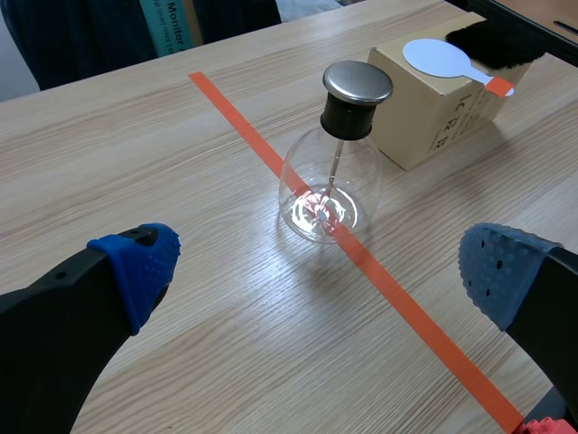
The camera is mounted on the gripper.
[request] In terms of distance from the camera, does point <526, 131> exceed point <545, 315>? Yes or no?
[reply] Yes.
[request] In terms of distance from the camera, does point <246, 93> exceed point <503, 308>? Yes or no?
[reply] Yes.
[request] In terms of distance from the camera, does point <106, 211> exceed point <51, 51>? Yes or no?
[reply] No.
